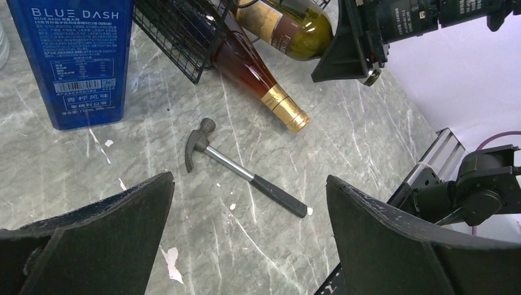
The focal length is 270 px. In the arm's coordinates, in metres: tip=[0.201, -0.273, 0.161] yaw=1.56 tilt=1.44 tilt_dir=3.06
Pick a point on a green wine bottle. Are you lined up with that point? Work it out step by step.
Green wine bottle: pixel (288, 23)
Where the gripper would land if lowered vertically: (183, 232)
Error right in the picture ≈ 0.070 m
Error up in the picture ≈ 0.254 m
Picture right, in the arm's axes = (cos(yaw), sin(yaw)) = (cos(1.56), sin(1.56)) = (0.011, 1.000)
Picture up, in the arm's axes = (-sin(yaw), cos(yaw)) = (-1.000, 0.011)
Move = error right × picture right + error up × picture up = 0.070 × (0.011, 1.000) + 0.254 × (-1.000, 0.011) = (-0.253, 0.073) m
Goal = tip + move = (0.201, -0.273) + (-0.253, 0.073) = (-0.052, -0.200) m
Distance to move = √((-0.253)² + 0.073²) = 0.263 m
Lined up (within 0.02 m)? 0.263 ≥ 0.02, so no
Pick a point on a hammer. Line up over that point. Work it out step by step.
Hammer: pixel (198, 144)
Where the gripper would land if lowered vertically: (183, 232)
Error right in the picture ≈ -0.003 m
Error up in the picture ≈ 0.091 m
Picture right, in the arm's axes = (cos(yaw), sin(yaw)) = (cos(1.56), sin(1.56)) = (0.011, 1.000)
Picture up, in the arm's axes = (-sin(yaw), cos(yaw)) = (-1.000, 0.011)
Move = error right × picture right + error up × picture up = -0.003 × (0.011, 1.000) + 0.091 × (-1.000, 0.011) = (-0.091, -0.002) m
Goal = tip + move = (0.201, -0.273) + (-0.091, -0.002) = (0.110, -0.275) m
Distance to move = √((-0.091)² + (-0.002)²) = 0.091 m
Lined up before the move (within 0.02 m)? 0.091 ≥ 0.02, so no
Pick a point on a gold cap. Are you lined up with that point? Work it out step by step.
Gold cap: pixel (281, 104)
Where the gripper would land if lowered vertically: (183, 232)
Error right in the picture ≈ 0.080 m
Error up in the picture ≈ 0.152 m
Picture right, in the arm's axes = (cos(yaw), sin(yaw)) = (cos(1.56), sin(1.56)) = (0.011, 1.000)
Picture up, in the arm's axes = (-sin(yaw), cos(yaw)) = (-1.000, 0.011)
Move = error right × picture right + error up × picture up = 0.080 × (0.011, 1.000) + 0.152 × (-1.000, 0.011) = (-0.151, 0.082) m
Goal = tip + move = (0.201, -0.273) + (-0.151, 0.082) = (0.050, -0.191) m
Distance to move = √((-0.151)² + 0.082²) = 0.172 m
Lined up (within 0.02 m)? 0.172 ≥ 0.02, so no
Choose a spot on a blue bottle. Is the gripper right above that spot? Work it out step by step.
Blue bottle: pixel (75, 32)
Where the gripper would land if lowered vertically: (183, 232)
Error right in the picture ≈ -0.112 m
Error up in the picture ≈ 0.080 m
Picture right, in the arm's axes = (cos(yaw), sin(yaw)) = (cos(1.56), sin(1.56)) = (0.011, 1.000)
Picture up, in the arm's axes = (-sin(yaw), cos(yaw)) = (-1.000, 0.011)
Move = error right × picture right + error up × picture up = -0.112 × (0.011, 1.000) + 0.080 × (-1.000, 0.011) = (-0.081, -0.111) m
Goal = tip + move = (0.201, -0.273) + (-0.081, -0.111) = (0.120, -0.384) m
Distance to move = √((-0.081)² + (-0.111)²) = 0.137 m
Lined up (within 0.02 m)? 0.137 ≥ 0.02, so no
